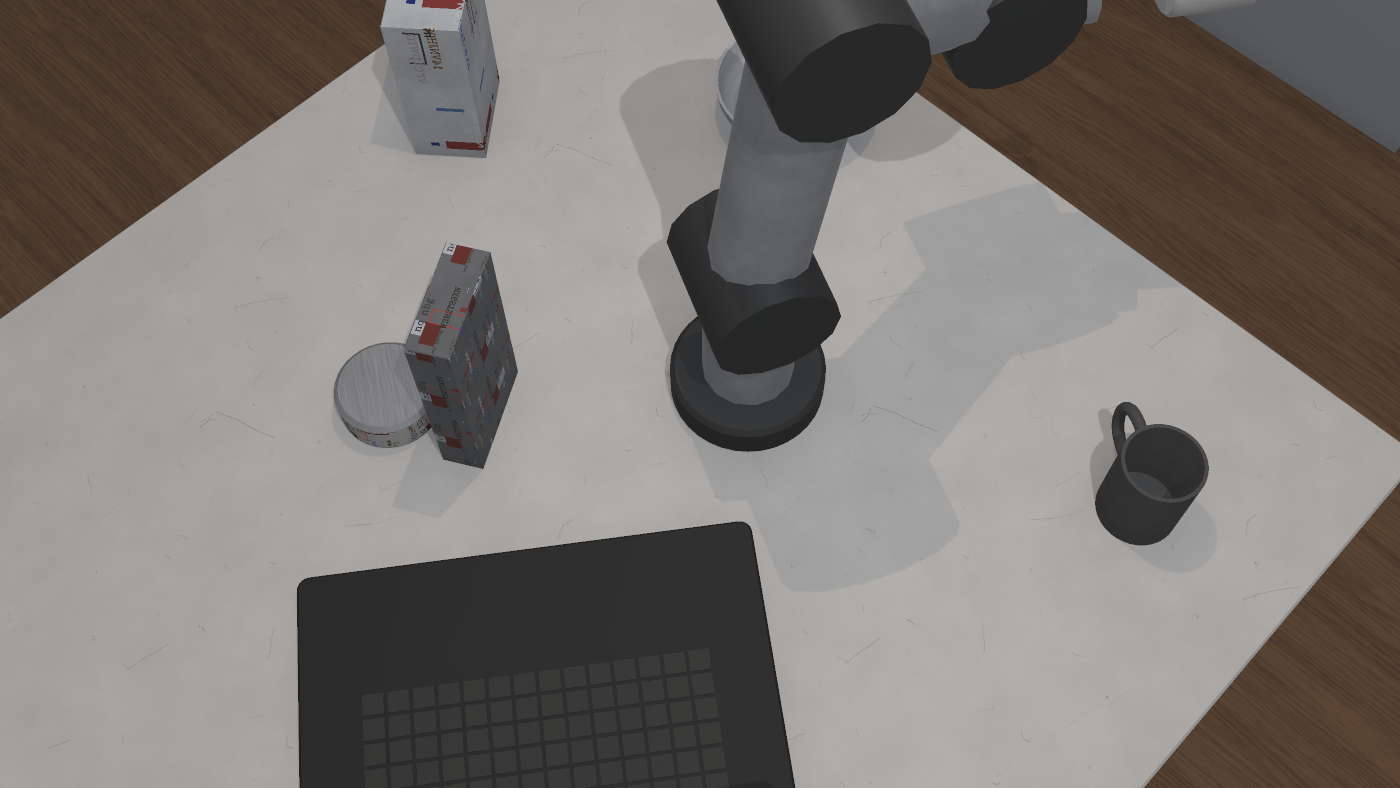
What is the distance between the camera and the mug located at (1156, 471)? Report lengths in m. Format: JSON
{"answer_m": 1.197}
Depth estimate for the surface at (1116, 470), please. Report lengths in m. Format: JSON
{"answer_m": 1.137}
What distance separates the box located at (443, 73) from the camera? Report lengths in m. Format: JSON
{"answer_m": 1.261}
Find the depth of the can located at (380, 397). Report lengths in m. Format: JSON
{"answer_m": 1.208}
